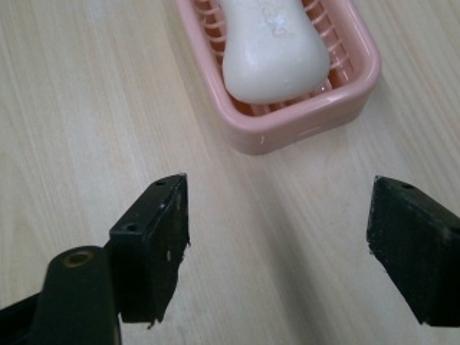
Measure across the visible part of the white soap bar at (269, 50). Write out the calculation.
Physical size ≈ 4.7 cm
Edges: (225, 53), (325, 47)
Apparent size = sqrt((325 - 225)^2 + (53 - 47)^2) = 100 px
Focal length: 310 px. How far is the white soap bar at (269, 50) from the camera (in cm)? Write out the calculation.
Depth = focal length * physical size / apparent size = 310 * 4.7 / 100 = 14.6 cm
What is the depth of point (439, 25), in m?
0.190
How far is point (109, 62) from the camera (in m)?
0.197
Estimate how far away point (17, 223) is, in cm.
17.7
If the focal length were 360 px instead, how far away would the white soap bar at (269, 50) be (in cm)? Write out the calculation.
Depth = focal length * physical size / apparent size = 360 * 4.7 / 100 = 16.9 cm
